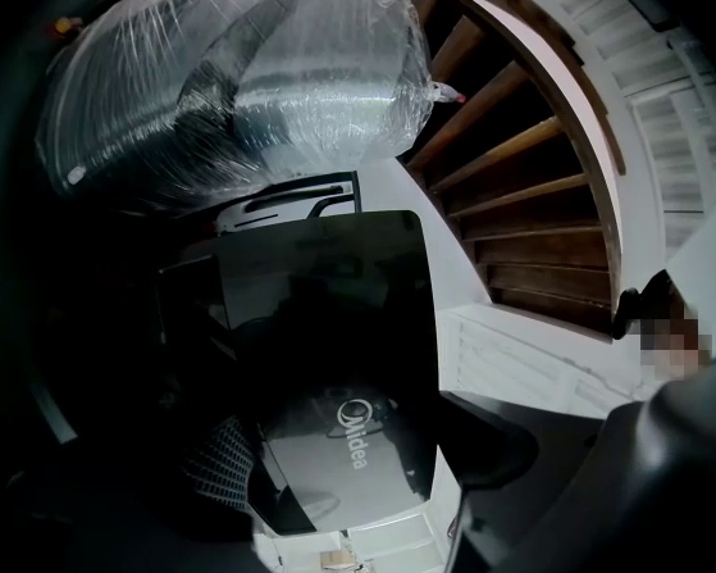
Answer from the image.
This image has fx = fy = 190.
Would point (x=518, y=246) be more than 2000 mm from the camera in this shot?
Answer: no
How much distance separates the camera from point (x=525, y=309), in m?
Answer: Somewhere near 1.483 m.
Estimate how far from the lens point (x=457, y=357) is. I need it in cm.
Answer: 265.7 cm from the camera.
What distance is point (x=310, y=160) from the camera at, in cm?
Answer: Roughly 47.5 cm.
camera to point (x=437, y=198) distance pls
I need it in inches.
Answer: Looks like 63.4 in.
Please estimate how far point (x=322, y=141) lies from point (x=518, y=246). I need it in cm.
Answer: I get 154.3 cm.
